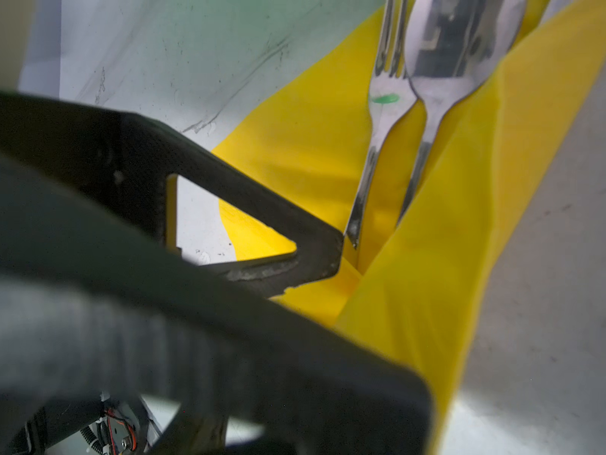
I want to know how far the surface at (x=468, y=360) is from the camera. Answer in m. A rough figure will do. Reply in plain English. The depth is 0.11 meters.
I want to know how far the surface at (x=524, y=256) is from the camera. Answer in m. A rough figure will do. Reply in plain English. The depth is 0.09 meters.
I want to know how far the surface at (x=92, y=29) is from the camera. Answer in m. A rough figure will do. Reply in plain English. The depth is 0.29 meters.
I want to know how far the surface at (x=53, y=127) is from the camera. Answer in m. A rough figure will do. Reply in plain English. The depth is 0.06 meters.
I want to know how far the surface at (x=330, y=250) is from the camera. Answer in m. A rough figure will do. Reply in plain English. The depth is 0.09 meters.
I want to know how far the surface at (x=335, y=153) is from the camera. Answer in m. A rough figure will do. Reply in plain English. The depth is 0.13 meters.
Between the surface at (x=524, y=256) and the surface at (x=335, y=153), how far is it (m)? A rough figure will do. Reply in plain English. About 0.08 meters, straight-line.
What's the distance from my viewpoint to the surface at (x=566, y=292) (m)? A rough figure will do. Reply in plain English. 0.09 meters from the camera.
